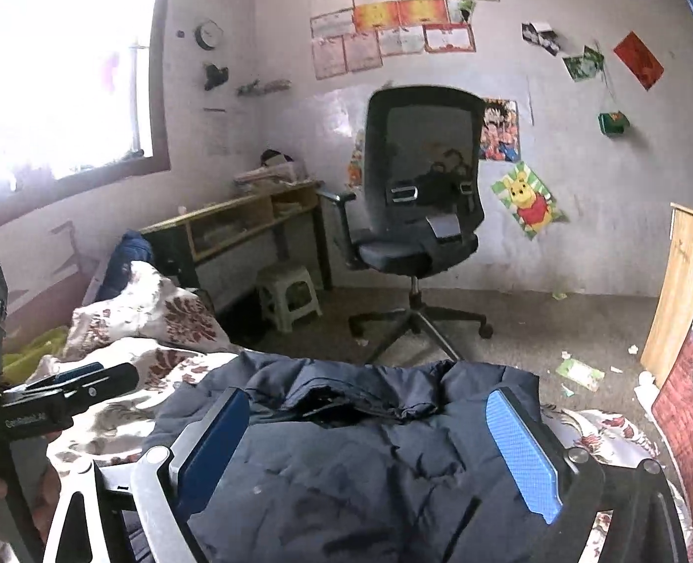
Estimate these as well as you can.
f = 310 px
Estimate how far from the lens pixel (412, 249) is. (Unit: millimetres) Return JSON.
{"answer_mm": 933}
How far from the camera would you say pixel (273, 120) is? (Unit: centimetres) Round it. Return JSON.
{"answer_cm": 177}
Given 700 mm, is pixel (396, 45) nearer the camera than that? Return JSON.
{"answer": false}
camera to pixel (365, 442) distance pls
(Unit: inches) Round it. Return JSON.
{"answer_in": 11}
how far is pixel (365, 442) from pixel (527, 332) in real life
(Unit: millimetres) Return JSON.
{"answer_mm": 1313}
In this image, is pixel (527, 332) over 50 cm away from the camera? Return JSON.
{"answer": true}
